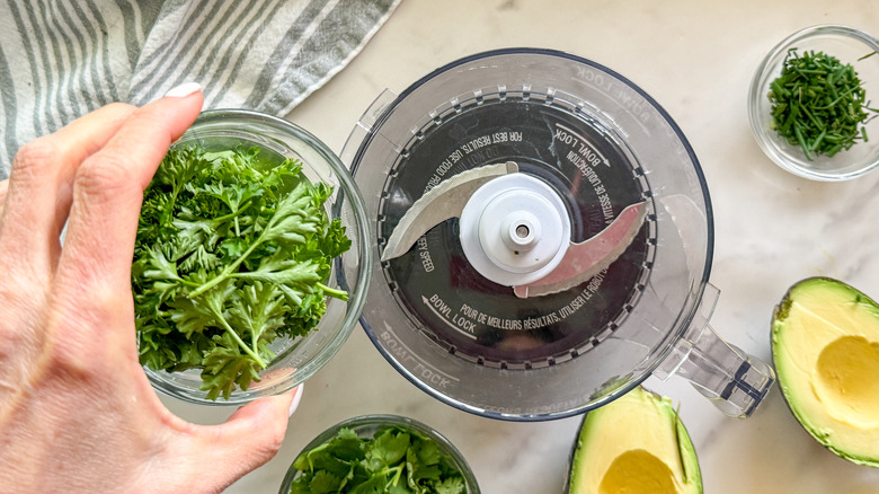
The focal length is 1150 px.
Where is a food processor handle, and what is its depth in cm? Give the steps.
Location: (719, 369)
Endpoints: (677, 341), (762, 399)
Size in pixels = sqrt((762 - 677)^2 + (399 - 341)^2) = 103 px
Physical size: about 4.9 cm
Depth = focal length * physical size / size in pixels = 1150 * 4.9 / 103 = 54.7 cm
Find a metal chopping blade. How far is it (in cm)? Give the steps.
Location: (568, 265)
Endpoints: (408, 211), (622, 252)
Size in pixels = sqrt((622 - 408)^2 + (252 - 211)^2) = 218 px
Physical size: about 10.4 cm
Depth = focal length * physical size / size in pixels = 1150 * 10.4 / 218 = 54.9 cm
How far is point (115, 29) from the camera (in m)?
0.596
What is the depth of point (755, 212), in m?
0.609
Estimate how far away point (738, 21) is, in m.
0.607
